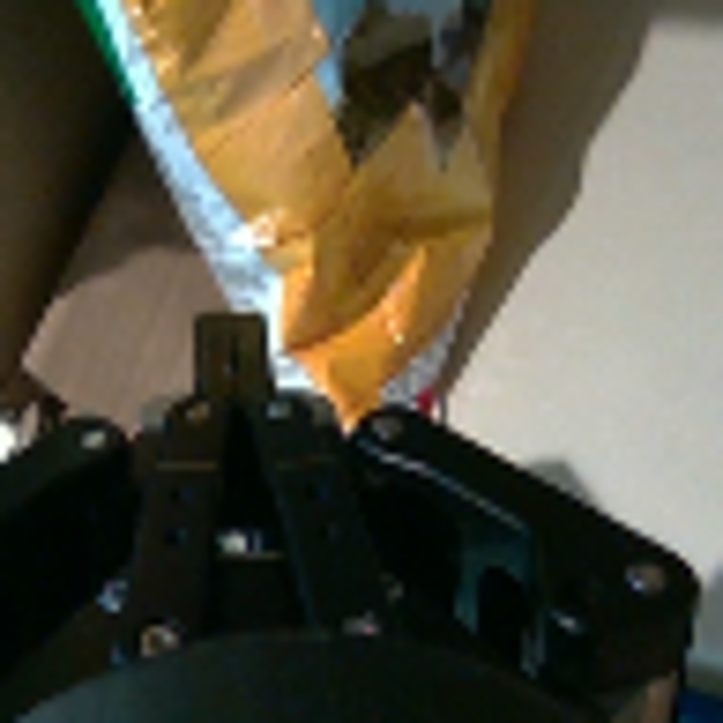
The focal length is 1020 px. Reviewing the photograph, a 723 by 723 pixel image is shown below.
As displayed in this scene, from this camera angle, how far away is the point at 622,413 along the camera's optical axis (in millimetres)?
279

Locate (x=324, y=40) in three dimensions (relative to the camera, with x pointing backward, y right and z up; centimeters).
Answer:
(-23.8, -0.9, 5.5)

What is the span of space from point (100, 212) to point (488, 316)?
0.12m

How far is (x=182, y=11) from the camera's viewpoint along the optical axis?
0.23 metres

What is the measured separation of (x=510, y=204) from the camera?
32.1cm

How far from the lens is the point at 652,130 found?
1.073ft

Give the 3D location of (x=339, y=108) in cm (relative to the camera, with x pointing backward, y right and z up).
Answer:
(-24.2, -0.6, 4.4)

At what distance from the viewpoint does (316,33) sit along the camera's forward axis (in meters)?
0.24

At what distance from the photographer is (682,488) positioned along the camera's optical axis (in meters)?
0.27

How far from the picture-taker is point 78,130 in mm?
300

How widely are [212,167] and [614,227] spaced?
12.6cm

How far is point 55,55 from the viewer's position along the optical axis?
28.7 centimetres

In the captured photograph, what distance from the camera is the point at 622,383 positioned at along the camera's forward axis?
28.4 centimetres

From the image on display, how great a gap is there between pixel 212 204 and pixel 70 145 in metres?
0.07

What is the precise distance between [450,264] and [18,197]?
0.12 m

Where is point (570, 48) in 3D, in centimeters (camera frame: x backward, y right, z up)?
(-35.0, 6.6, 7.6)
